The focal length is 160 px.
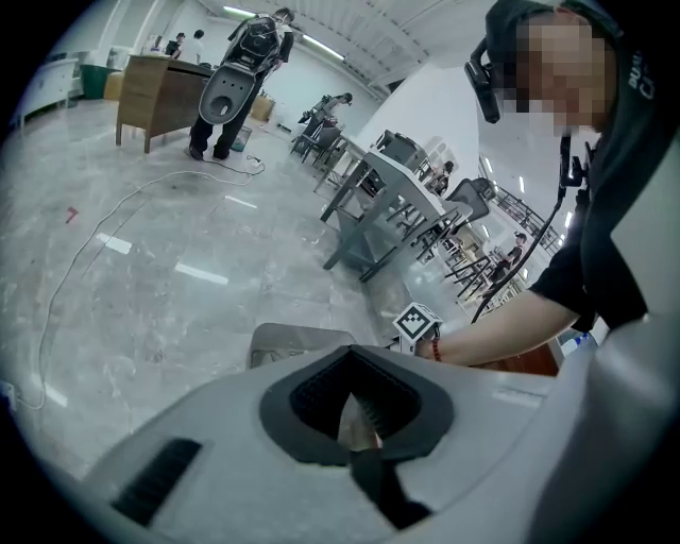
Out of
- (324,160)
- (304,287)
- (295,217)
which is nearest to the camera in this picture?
(304,287)

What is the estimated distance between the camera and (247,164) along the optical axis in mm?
1341

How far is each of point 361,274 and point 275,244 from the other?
71.6 centimetres

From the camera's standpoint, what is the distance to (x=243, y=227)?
86.6 cm

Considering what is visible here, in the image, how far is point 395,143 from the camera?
6.506 ft

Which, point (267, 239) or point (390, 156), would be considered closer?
point (267, 239)

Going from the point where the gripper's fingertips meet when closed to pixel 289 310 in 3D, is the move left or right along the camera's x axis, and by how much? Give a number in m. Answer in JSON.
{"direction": "left", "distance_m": 0.277}

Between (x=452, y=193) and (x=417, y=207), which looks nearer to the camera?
(x=417, y=207)

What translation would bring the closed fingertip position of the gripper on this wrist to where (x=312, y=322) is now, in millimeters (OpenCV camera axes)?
(-170, 225, 666)

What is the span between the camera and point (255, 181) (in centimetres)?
124.7

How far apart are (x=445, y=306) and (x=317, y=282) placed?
114.6cm

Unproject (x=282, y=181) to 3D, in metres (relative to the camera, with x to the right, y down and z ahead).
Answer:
(-0.683, -0.939, 1.552)

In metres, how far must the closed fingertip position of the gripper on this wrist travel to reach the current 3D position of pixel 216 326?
0.649

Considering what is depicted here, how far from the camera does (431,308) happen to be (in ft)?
3.392

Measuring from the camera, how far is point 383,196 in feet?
2.540

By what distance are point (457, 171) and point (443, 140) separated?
0.970 metres

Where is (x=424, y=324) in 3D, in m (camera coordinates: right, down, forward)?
(0.151, 0.109, 0.277)

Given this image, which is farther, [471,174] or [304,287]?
[471,174]

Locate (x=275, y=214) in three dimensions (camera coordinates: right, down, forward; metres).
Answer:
(-0.530, -0.409, 1.136)

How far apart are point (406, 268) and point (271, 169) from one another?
1.789 m

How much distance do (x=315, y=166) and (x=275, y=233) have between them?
95.56 inches

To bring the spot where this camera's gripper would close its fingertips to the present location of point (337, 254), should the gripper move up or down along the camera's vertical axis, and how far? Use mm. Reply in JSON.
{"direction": "up", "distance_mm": 137}

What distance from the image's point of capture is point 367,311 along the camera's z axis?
1.077 metres

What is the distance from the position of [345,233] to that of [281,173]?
1217 mm

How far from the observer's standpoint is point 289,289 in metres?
0.816

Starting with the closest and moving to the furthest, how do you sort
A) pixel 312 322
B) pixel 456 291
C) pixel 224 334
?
1. pixel 224 334
2. pixel 312 322
3. pixel 456 291

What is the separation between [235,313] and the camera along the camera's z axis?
0.570 metres
